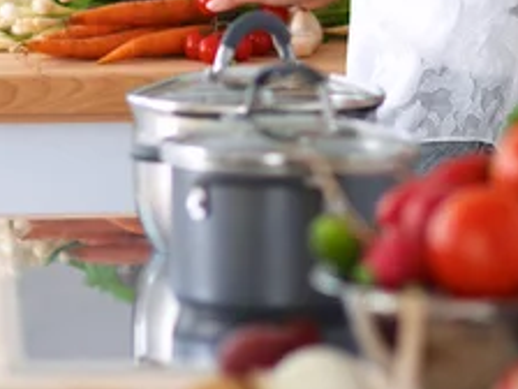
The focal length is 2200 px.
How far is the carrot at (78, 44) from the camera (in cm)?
297.1
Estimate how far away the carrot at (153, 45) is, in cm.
297.7
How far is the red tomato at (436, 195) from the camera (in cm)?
114.4
